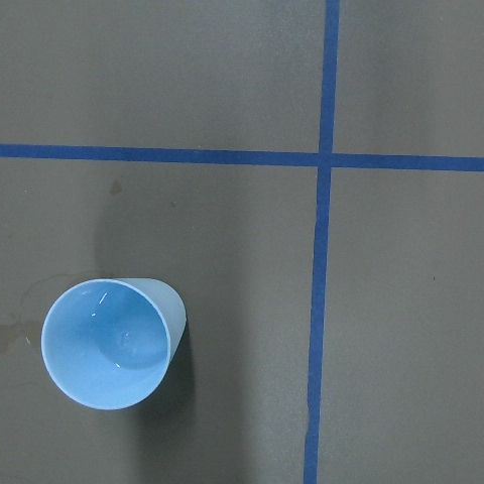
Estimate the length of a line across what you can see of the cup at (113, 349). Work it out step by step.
Physical size ≈ 8.8 cm
Endpoints: (113, 279), (113, 408)
Apparent size = 408 - 279 = 129 px
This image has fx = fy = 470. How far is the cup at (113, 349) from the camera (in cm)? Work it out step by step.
Depth = focal length × physical size / apparent size = 470 × 8.8 / 129 = 32.1 cm
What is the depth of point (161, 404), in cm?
35.8
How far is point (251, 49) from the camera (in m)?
0.338
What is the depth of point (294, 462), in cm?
35.2
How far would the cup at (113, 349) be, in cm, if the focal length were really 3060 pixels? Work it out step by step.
Depth = focal length × physical size / apparent size = 3060 × 8.8 / 129 = 208.7 cm
